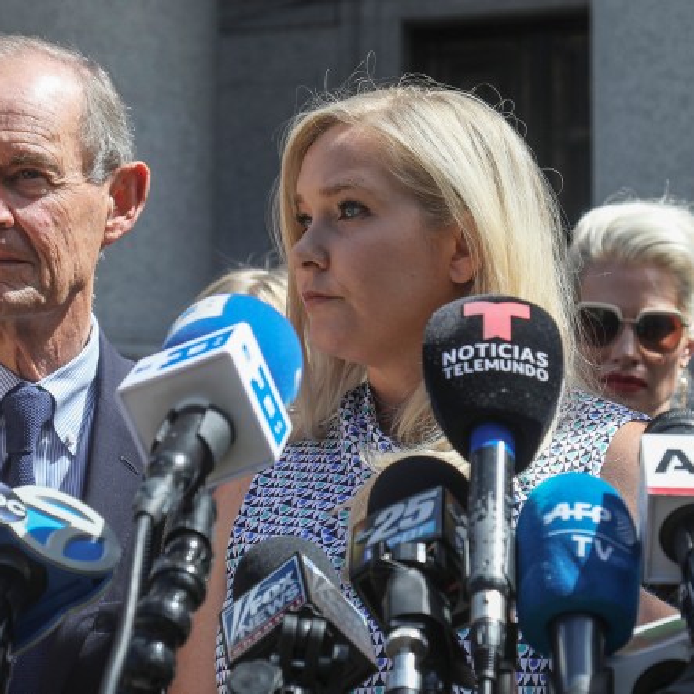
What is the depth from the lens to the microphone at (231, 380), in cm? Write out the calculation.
Opposite edges: (213, 295), (213, 487)
Physical size across the line of sight ≈ 24.6 cm
Size in the image = 487 − 295 = 192 px
Focal length ≈ 1720 px
Distance from the camera = focal length × physical size / size in the image = 1720 × 24.6 / 192 = 220.4 cm
